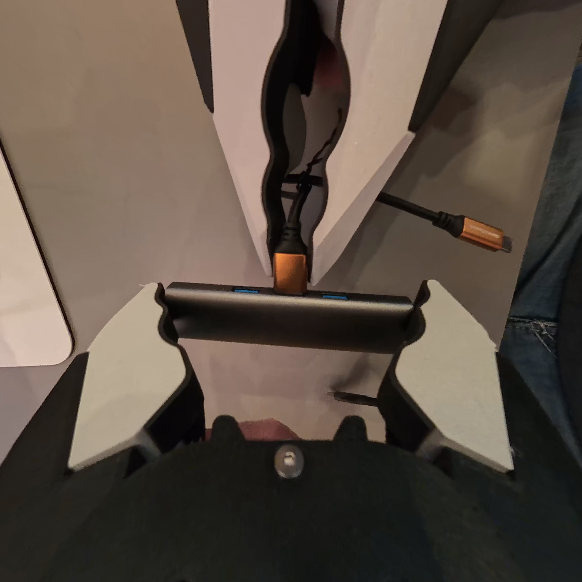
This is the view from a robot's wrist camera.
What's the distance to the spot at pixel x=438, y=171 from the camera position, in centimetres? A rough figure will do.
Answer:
18 centimetres
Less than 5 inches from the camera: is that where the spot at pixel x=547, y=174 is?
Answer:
no
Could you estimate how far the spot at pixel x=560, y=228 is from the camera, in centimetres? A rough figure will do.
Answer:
22 centimetres
